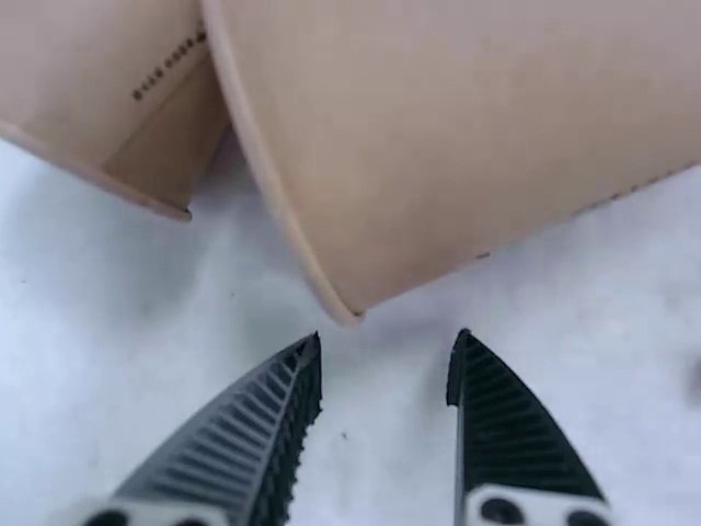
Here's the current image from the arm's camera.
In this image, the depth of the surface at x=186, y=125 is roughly 11 cm.
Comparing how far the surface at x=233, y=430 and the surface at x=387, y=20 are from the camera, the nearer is the surface at x=387, y=20.
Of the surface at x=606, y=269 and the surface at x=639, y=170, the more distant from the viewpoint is the surface at x=606, y=269.
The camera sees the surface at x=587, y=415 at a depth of 12 cm.
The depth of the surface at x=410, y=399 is 13 cm.
